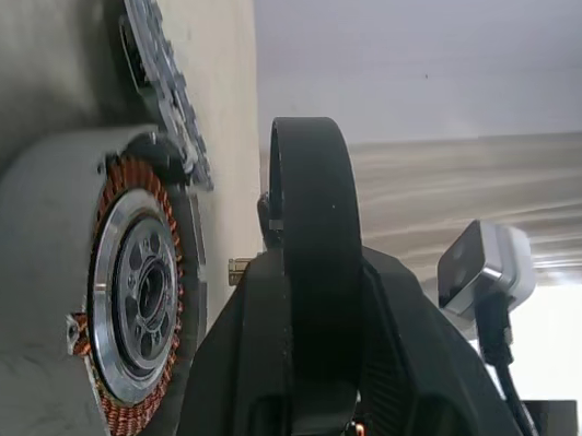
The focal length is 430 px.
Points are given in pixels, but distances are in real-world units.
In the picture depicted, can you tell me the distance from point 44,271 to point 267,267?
45 mm

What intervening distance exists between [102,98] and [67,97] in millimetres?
20

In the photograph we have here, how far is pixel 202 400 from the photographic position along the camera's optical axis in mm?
61

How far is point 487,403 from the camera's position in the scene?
0.061m

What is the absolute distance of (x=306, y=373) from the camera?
0.261ft

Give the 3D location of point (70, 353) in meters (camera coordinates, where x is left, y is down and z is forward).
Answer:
(0.044, 0.027, 0.084)

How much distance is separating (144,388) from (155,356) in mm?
11

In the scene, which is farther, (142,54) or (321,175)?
(142,54)

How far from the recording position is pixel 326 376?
0.263 ft

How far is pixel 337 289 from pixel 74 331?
0.173 feet

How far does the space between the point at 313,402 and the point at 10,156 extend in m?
0.089

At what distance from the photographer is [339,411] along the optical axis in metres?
0.084

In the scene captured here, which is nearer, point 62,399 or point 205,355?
point 205,355

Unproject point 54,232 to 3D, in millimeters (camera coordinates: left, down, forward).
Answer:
(49, 3, 87)

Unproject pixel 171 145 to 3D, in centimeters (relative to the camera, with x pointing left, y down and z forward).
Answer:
(4.6, -2.8, 16.5)

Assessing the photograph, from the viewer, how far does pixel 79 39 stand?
13.7 centimetres

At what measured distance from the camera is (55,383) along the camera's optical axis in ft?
0.283

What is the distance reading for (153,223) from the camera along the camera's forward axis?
0.148 metres

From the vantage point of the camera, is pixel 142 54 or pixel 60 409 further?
pixel 142 54

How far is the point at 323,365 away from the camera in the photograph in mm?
80

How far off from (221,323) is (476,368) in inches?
1.56

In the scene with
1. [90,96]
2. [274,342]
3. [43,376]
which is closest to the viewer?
[274,342]

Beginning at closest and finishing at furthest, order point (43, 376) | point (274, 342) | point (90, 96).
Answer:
1. point (274, 342)
2. point (43, 376)
3. point (90, 96)
